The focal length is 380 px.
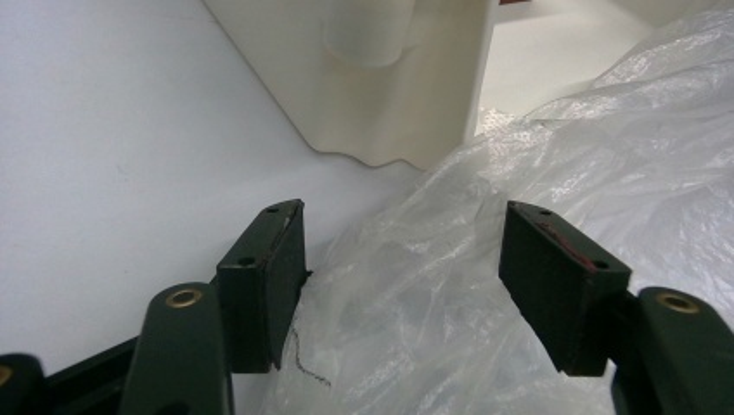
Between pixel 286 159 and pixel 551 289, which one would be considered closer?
pixel 551 289

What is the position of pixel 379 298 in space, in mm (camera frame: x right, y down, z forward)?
(3, 23, 97)

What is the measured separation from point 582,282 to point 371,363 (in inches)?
1.88

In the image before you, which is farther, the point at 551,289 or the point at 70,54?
the point at 70,54

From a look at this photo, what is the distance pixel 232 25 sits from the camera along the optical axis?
0.162m

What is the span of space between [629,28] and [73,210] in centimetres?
33.7

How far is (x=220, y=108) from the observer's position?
147mm

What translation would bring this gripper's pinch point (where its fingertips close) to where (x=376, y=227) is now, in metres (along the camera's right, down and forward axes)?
(-0.007, -0.001, 0.002)

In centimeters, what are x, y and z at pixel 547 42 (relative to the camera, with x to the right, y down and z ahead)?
(11.0, -10.1, 22.7)

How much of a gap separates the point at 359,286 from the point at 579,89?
180mm

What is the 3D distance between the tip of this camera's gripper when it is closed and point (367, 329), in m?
0.033

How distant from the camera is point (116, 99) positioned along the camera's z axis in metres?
0.140

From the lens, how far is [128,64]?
0.151m

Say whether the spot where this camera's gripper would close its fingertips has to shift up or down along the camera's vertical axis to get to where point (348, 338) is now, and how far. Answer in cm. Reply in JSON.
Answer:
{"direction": "down", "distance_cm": 2.3}

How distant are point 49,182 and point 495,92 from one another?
0.609ft

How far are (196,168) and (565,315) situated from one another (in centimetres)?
11.8

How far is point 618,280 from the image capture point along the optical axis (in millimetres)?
65

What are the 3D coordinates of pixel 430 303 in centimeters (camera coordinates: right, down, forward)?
(1.6, 2.5, 9.8)

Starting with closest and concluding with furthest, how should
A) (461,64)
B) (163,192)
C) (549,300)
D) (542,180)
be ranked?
(549,300), (461,64), (163,192), (542,180)

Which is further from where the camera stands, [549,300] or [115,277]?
[115,277]

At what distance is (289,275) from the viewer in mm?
82

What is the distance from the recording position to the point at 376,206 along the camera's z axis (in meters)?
0.133

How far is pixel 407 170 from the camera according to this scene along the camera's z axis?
0.476ft

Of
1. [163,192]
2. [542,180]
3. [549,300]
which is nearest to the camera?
[549,300]

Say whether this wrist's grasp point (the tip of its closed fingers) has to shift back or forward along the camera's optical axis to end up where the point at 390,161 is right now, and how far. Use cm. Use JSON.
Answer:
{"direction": "forward", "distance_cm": 2.9}

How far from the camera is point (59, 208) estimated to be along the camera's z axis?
0.368 feet

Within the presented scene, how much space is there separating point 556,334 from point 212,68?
15.8 cm
